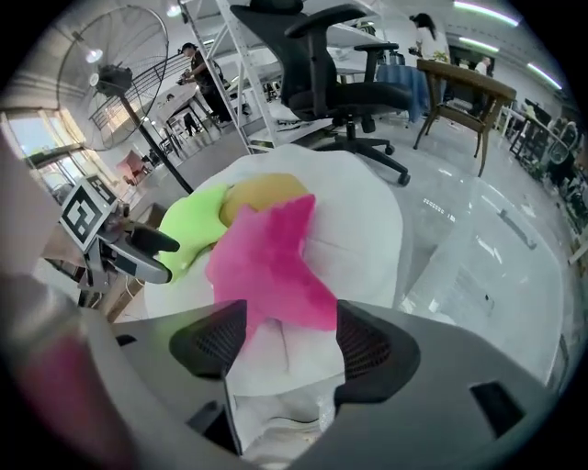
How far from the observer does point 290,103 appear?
1.581 feet

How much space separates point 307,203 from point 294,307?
19.3 cm

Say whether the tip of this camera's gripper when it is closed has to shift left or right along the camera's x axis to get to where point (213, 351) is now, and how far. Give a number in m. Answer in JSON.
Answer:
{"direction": "left", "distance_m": 0.034}

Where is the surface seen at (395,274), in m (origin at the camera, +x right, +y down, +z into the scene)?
(0.181, 0.074, 0.204)

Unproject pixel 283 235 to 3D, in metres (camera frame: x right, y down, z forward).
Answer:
(-0.014, 0.006, 0.238)

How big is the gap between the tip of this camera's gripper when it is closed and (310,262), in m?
0.162

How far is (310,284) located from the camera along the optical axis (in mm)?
181

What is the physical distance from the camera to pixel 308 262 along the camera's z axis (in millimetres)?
264

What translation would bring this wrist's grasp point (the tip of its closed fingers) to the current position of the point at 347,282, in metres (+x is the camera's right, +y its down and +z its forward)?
(0.101, 0.031, 0.109)

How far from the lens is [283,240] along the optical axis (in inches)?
9.17

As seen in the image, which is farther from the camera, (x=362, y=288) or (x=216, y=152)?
(x=216, y=152)

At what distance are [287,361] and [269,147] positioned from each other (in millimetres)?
1226

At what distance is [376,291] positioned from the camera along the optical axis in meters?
0.196

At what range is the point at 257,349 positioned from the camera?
22.9 centimetres

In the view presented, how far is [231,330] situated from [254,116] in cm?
168.0

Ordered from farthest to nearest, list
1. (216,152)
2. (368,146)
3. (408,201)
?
(216,152) → (368,146) → (408,201)

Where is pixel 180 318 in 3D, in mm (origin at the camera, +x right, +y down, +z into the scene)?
(-56, 44, 52)

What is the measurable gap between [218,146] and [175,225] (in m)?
1.110

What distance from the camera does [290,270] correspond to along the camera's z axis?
0.647 feet

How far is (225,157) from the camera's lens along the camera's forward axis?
1186mm

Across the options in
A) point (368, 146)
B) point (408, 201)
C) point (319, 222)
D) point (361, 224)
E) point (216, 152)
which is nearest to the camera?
point (361, 224)

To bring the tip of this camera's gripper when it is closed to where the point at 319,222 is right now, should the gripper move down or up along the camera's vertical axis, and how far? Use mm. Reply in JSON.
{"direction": "up", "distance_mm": 73}

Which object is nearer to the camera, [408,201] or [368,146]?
[408,201]

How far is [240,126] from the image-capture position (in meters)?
1.067

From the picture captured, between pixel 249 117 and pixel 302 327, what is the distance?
167.0 cm

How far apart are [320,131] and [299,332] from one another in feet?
5.220

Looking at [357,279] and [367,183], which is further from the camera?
[367,183]
